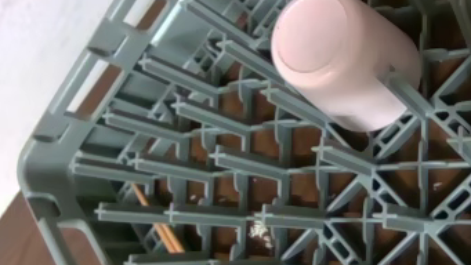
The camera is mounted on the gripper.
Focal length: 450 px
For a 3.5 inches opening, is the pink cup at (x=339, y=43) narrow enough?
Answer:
Yes.
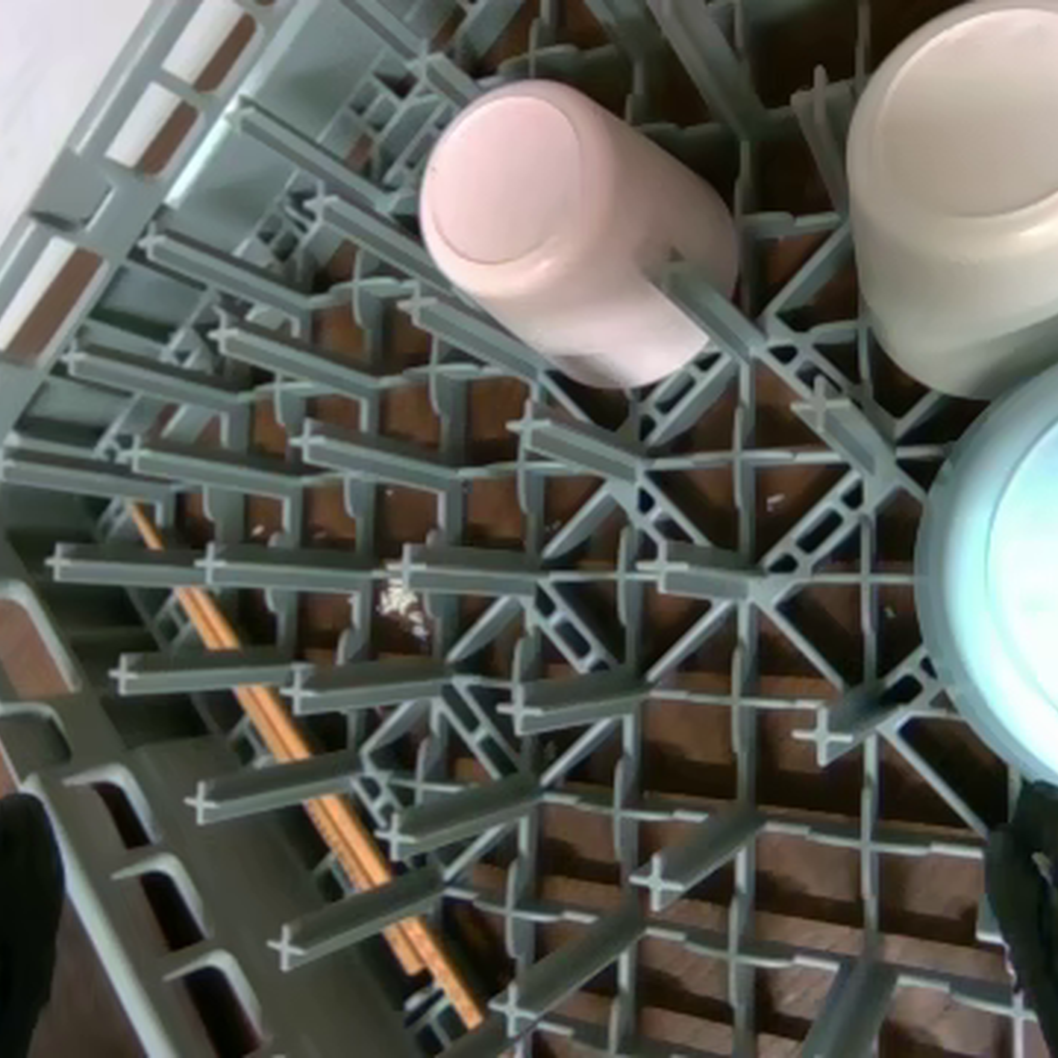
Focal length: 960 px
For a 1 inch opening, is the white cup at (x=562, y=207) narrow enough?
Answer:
No.
